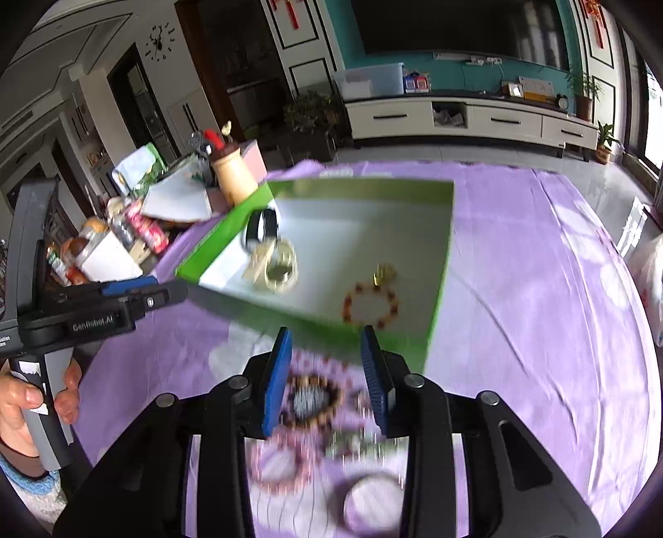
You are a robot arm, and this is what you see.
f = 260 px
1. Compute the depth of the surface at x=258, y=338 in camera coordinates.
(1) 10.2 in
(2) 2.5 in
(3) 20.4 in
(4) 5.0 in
1
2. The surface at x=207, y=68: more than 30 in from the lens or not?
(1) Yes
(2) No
1
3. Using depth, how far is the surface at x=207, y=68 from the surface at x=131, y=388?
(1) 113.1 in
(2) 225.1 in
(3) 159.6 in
1
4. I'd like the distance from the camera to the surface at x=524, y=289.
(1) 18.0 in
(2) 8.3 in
2
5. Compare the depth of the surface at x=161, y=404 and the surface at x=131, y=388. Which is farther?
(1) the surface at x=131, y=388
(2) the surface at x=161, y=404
1
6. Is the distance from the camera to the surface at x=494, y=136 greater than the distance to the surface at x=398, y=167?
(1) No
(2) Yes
2
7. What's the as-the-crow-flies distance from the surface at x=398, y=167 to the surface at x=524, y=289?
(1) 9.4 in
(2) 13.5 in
2
